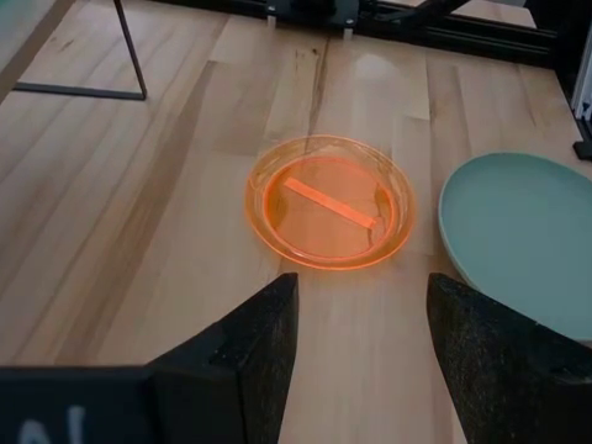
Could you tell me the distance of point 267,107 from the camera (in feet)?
1.558

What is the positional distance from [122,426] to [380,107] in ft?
1.630

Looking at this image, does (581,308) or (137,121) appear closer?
(581,308)

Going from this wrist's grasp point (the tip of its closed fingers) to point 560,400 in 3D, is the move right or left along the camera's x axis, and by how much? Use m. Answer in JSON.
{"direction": "right", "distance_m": 0.017}

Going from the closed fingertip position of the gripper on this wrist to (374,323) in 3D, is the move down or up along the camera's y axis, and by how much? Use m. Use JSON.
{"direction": "down", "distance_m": 0.063}

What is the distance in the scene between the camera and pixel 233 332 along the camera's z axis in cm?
7.3

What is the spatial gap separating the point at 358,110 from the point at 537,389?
45.8 centimetres

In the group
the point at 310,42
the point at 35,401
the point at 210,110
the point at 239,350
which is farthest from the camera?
the point at 310,42

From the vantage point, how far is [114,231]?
36.1 centimetres

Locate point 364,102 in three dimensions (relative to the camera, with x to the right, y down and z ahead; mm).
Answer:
(86, -149, 496)

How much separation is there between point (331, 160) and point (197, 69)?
220 mm

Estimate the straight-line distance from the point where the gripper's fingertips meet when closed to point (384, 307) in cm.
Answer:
23.6

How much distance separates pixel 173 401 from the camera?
3.9 centimetres

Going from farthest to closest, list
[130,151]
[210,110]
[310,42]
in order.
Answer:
[310,42] → [210,110] → [130,151]

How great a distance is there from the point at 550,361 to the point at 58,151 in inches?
18.03

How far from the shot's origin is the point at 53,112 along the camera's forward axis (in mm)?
448

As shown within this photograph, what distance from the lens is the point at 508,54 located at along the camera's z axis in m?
0.582

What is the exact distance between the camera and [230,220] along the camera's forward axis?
1.231 feet

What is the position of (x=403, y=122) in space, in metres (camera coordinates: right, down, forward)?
(0.132, -0.121, 0.478)

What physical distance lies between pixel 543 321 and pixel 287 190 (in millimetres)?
256

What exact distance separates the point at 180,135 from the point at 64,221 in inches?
5.57

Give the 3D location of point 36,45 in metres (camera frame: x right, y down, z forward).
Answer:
(-0.163, -0.112, 0.268)

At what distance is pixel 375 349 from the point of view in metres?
0.310

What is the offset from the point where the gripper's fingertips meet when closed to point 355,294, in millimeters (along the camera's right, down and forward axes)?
(31, 41, 229)

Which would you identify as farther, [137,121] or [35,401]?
[137,121]

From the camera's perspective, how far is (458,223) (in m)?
0.369

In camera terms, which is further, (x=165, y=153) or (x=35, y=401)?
(x=165, y=153)
